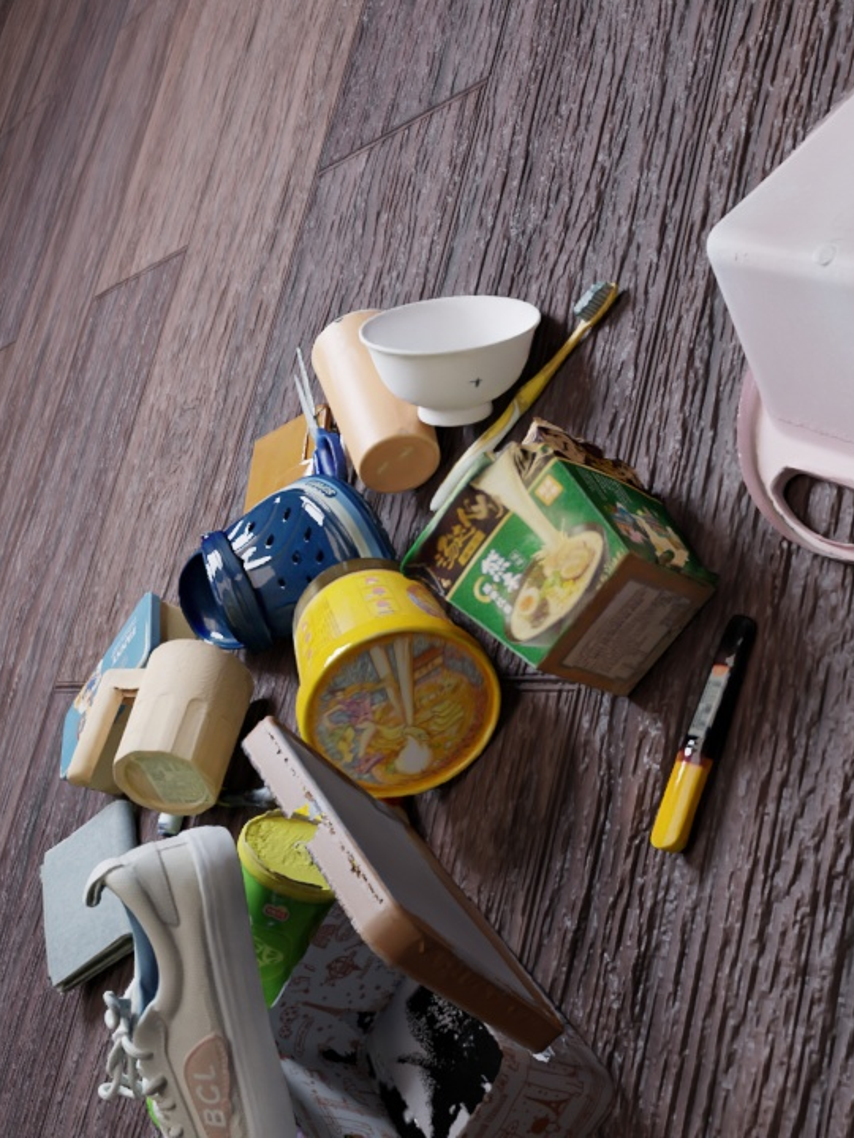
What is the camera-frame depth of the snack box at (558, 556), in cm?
77.2
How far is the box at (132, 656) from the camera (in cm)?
120.0
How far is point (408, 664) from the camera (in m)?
0.83
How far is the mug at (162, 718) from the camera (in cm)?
107.7
